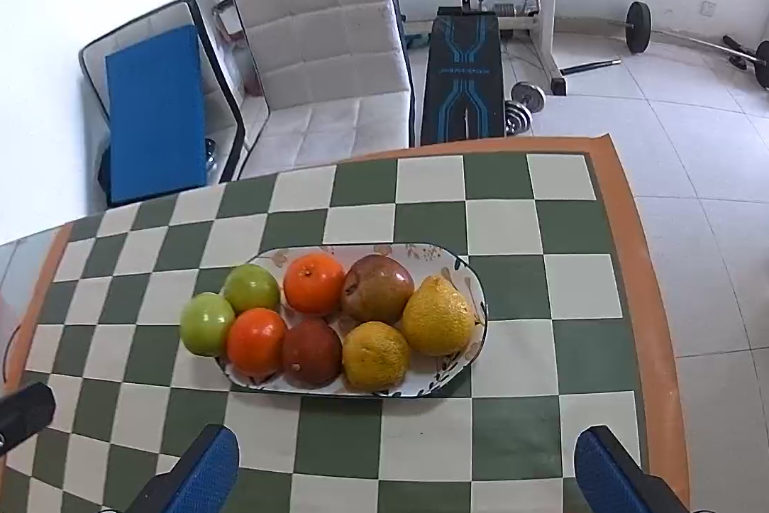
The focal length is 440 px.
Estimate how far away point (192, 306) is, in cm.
37.9
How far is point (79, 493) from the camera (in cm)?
37.8
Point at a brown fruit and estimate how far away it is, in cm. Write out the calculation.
Position in the image: (378, 284)
Edge pixels: (359, 321), (392, 259)
Span in pixels = √((392 - 359)² + (321 - 259)²) = 70 px
Real span ≈ 6.1 cm
Distance = focal length × real span / span in pixels = 440 × 6.1 / 70 = 38.3 cm
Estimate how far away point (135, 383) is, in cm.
43.6
